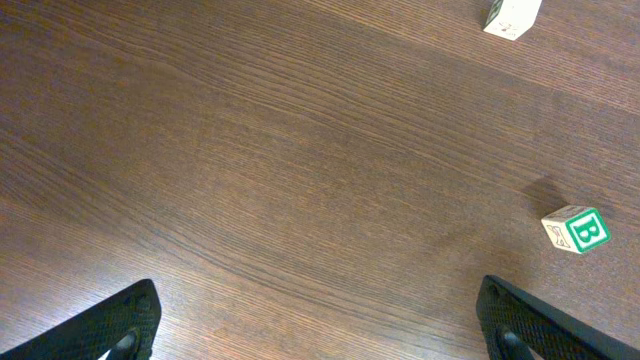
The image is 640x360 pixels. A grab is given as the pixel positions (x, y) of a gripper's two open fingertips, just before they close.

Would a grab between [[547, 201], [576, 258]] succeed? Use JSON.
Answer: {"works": true}

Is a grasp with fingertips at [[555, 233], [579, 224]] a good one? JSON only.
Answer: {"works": false, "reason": "too_narrow"}

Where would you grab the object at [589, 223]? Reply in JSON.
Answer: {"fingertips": [[547, 198], [585, 257]]}

